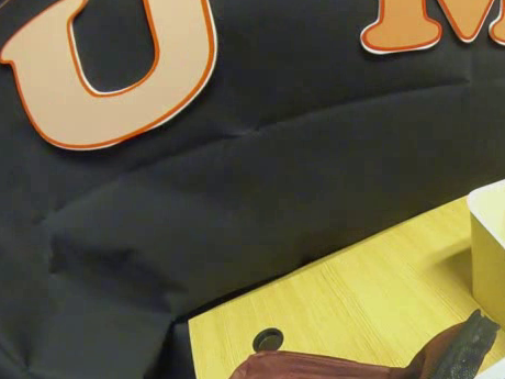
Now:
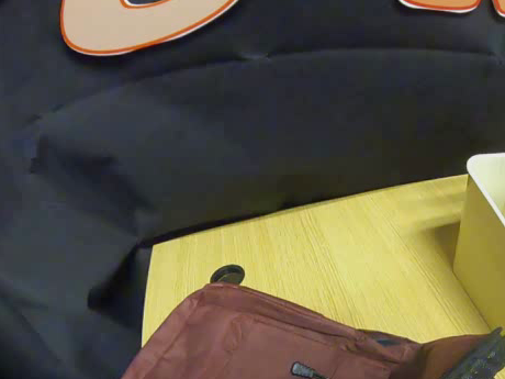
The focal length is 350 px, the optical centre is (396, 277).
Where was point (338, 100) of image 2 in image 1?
[331, 158]
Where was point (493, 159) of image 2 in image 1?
[489, 190]
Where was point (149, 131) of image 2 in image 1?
[161, 217]
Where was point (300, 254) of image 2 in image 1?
[329, 307]
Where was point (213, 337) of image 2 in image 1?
out of view
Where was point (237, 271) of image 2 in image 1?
[275, 334]
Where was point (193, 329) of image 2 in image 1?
out of view
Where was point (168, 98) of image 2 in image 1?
[170, 185]
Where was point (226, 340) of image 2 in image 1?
out of view
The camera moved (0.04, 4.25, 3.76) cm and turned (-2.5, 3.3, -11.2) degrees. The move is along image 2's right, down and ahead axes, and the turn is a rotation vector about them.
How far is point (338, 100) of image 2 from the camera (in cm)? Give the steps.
Match in image 1: (331, 158)
Lens distortion: too large to triangulate
Estimated depth ≈ 41.9 cm
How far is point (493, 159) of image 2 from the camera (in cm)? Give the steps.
Match in image 1: (489, 190)
Lens distortion: too large to triangulate
Estimated depth ≈ 42.1 cm
